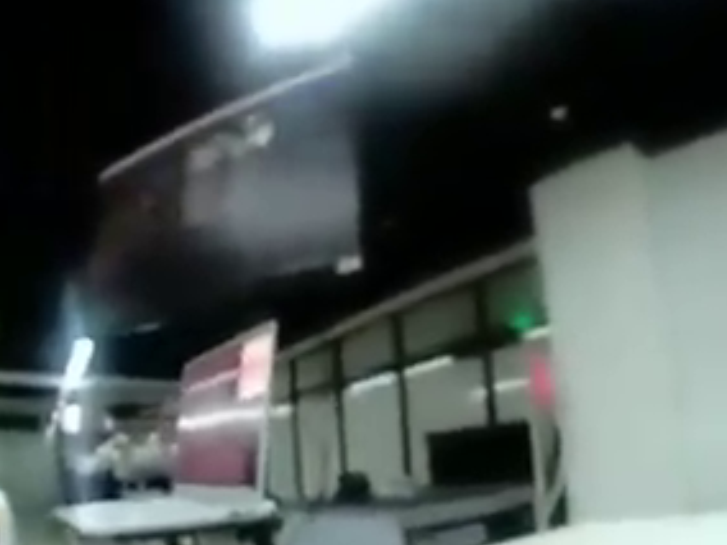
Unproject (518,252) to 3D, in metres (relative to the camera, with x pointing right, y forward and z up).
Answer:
(1.143, 3.945, 0.170)

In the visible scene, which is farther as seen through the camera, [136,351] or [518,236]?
[136,351]

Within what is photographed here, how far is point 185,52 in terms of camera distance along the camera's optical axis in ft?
7.632

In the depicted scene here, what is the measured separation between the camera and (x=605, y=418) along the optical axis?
2.553 m

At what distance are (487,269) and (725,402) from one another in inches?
86.90

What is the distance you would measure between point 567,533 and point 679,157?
8.498 ft

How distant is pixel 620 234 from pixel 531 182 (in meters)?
0.740

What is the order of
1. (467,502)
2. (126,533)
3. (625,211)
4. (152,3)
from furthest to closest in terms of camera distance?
(625,211)
(467,502)
(152,3)
(126,533)

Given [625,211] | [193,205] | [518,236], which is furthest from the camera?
[518,236]

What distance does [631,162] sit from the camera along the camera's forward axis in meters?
2.807

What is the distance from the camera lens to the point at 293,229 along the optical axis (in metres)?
0.751

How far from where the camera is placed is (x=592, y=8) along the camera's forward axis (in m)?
2.214

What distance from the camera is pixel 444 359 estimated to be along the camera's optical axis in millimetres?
4298

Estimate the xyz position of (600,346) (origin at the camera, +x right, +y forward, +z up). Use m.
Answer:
(1.255, 2.678, -0.372)

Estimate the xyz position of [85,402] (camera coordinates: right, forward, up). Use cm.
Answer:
(-275.5, 471.2, -111.7)

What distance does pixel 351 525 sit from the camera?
2.263 m

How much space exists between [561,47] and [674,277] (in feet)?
4.558

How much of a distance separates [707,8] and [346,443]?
449.6 cm

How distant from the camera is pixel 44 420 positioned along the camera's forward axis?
14.718 feet

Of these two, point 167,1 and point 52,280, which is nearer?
point 167,1

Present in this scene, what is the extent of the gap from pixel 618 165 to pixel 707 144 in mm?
562

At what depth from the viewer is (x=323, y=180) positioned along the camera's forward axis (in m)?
0.752

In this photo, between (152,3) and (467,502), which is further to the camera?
(467,502)
